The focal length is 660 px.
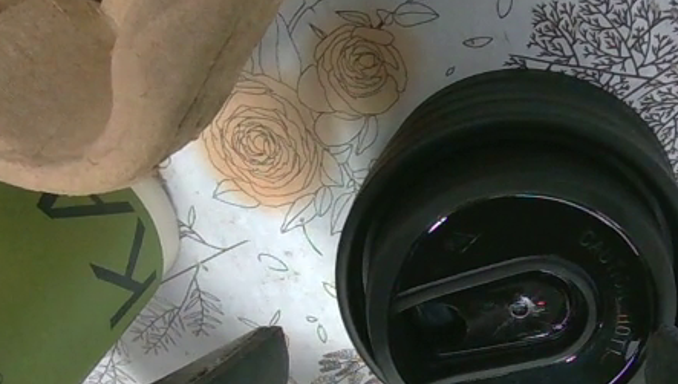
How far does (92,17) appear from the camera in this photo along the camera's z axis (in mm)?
183

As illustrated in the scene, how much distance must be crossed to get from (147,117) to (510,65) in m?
0.09

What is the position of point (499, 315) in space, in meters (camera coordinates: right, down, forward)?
(0.037, 0.028, 0.147)

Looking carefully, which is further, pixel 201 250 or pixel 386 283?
pixel 201 250

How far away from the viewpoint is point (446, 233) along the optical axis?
0.14m

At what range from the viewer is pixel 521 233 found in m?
0.14

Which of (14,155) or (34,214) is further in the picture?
(34,214)

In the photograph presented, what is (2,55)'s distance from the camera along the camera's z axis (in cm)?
16.7

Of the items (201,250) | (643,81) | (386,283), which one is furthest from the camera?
(201,250)

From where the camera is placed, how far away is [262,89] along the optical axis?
207mm

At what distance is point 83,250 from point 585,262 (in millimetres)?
143

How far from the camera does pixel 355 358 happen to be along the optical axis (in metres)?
0.24

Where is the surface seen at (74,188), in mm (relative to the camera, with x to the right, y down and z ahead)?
(-56, 0, 158)

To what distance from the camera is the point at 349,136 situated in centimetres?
20.3

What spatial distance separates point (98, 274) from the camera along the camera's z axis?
0.679 ft

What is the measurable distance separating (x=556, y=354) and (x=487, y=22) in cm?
8.8

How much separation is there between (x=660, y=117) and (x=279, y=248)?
0.422ft

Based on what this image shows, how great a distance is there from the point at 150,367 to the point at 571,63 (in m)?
0.20

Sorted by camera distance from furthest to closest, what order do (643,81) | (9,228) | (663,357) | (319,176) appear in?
(319,176)
(9,228)
(643,81)
(663,357)

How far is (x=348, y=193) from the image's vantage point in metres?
0.21

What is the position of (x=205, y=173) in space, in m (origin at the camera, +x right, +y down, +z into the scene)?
(-0.041, -0.005, 0.227)

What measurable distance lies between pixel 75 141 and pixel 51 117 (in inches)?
0.45

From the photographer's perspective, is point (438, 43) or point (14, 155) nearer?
point (14, 155)
